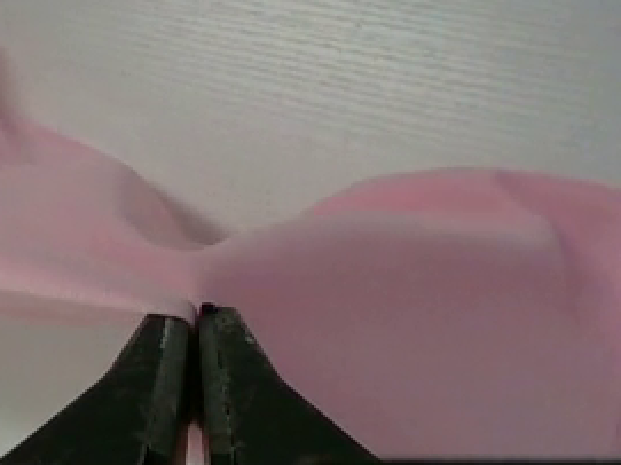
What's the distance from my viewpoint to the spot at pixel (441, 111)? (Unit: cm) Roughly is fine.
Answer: Estimated at 38 cm.
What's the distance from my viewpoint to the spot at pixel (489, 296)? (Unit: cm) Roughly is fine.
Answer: Estimated at 34 cm.
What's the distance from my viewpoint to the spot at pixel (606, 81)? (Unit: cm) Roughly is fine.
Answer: Estimated at 36 cm.
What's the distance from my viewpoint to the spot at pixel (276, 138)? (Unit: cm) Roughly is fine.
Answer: Estimated at 40 cm.
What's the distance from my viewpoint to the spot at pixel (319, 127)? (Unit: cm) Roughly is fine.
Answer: Estimated at 39 cm.
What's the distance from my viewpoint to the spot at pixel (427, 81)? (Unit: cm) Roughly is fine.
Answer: Estimated at 38 cm.
